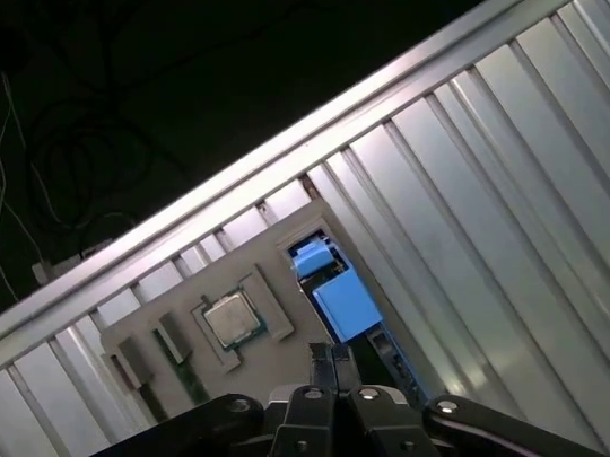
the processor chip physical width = 34 mm
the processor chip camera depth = 331 mm
